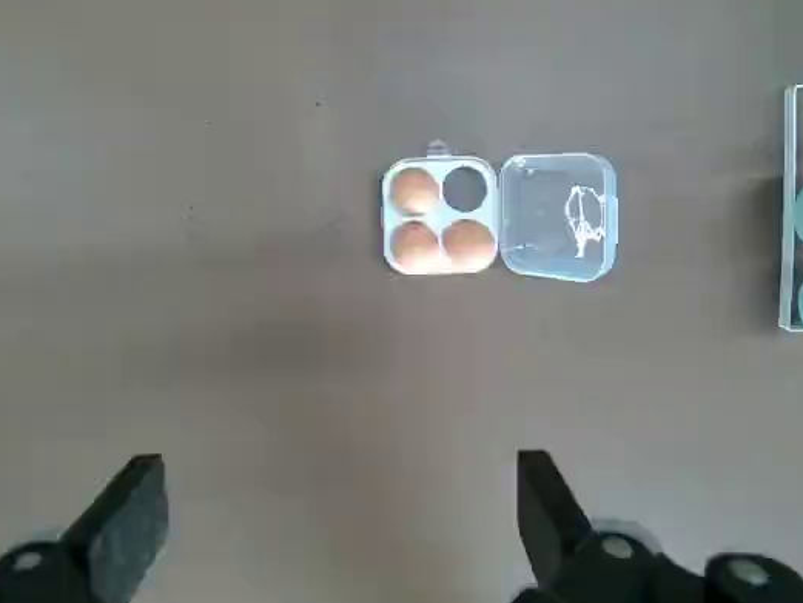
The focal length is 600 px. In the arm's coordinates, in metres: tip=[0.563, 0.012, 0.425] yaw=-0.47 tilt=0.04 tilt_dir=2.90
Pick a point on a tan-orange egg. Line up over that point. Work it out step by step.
Tan-orange egg: pixel (416, 252)
Going straight down, the gripper lands at: (386, 253)
Offset right in the picture ≈ 0.027 m
Offset up in the picture ≈ 0.004 m
Picture right, in the arm's axes = (cos(yaw), sin(yaw)) = (cos(-0.47), sin(-0.47)) = (0.892, -0.453)
Picture up, in the arm's axes = (-sin(yaw), cos(yaw)) = (0.453, 0.892)
Move = offset right * picture right + offset up * picture up = 0.027 * (0.892, -0.453) + 0.004 * (0.453, 0.892) = (0.026, -0.009) m
New position = tip + move = (0.563, 0.012) + (0.026, -0.009) = (0.589, 0.003) m
Length of the move = sqrt(0.026^2 + (-0.009)^2) = 0.028 m
Lined up before the move (within 0.02 m)? 0.028 >= 0.02, so no
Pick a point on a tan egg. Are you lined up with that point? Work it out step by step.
Tan egg: pixel (413, 185)
Going straight down, the gripper lands at: (386, 253)
Offset right in the picture ≈ 0.025 m
Offset up in the picture ≈ 0.061 m
Picture right, in the arm's axes = (cos(yaw), sin(yaw)) = (cos(-0.47), sin(-0.47)) = (0.892, -0.453)
Picture up, in the arm's axes = (-sin(yaw), cos(yaw)) = (0.453, 0.892)
Move = offset right * picture right + offset up * picture up = 0.025 * (0.892, -0.453) + 0.061 * (0.453, 0.892) = (0.050, 0.043) m
New position = tip + move = (0.563, 0.012) + (0.050, 0.043) = (0.613, 0.055) m
Length of the move = sqrt(0.050^2 + 0.043^2) = 0.066 m
Lined up (within 0.02 m)? 0.066 >= 0.02, so no
